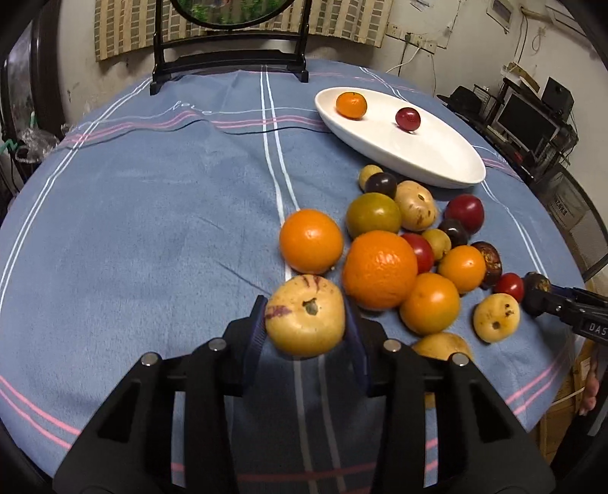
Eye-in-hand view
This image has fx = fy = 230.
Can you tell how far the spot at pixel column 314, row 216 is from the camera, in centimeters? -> Roughly 13.4 centimeters.
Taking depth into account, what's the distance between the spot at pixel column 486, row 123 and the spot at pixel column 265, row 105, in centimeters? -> roughly 132.8 centimeters
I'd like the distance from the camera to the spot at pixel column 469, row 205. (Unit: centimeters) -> Its depth is about 17.3 centimeters.
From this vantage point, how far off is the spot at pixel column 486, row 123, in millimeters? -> Maybe 893 millimeters.
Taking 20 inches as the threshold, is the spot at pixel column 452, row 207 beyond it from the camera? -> No.
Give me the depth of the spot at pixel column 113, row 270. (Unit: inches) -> It's roughly 4.8 inches from the lens.
